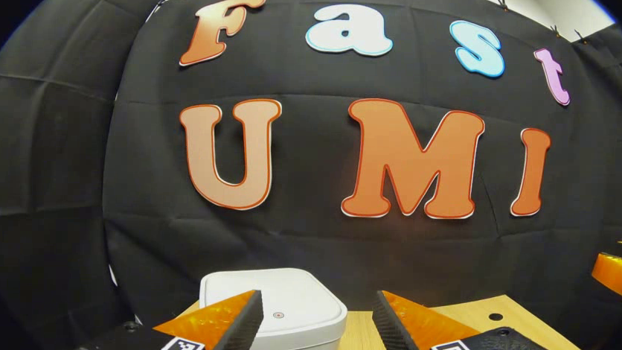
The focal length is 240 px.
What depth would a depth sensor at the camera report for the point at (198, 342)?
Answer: approximately 6.9 cm
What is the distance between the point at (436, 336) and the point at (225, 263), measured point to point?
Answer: approximately 74.3 cm
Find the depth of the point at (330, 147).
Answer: approximately 60.4 cm
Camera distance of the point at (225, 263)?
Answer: approximately 69.0 cm
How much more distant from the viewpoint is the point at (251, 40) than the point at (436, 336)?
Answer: approximately 54.7 cm
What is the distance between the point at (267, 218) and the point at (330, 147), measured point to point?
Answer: approximately 27.8 cm
